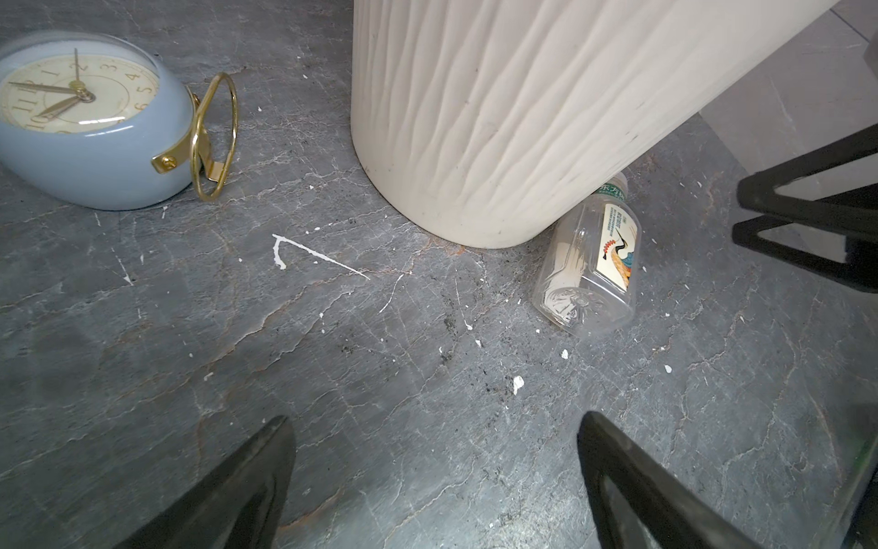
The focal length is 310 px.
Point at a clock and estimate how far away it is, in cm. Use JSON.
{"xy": [105, 138], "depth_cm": 14.9}
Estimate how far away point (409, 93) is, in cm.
16.7
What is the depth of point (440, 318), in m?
0.224
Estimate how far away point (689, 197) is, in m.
0.431
